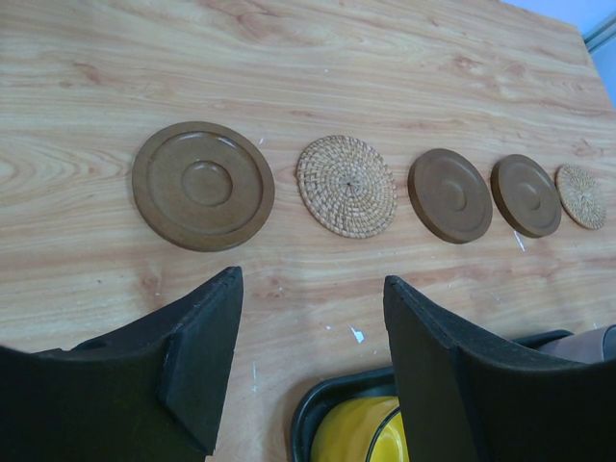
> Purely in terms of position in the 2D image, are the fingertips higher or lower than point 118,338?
Higher.
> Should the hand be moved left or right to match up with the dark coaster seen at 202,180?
Left.
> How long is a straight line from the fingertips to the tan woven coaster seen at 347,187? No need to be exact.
218 millimetres.
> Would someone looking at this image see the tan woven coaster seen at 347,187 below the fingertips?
No.
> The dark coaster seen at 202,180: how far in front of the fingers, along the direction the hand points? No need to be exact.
141 millimetres.
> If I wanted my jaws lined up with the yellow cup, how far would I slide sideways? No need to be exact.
29 millimetres to the right.
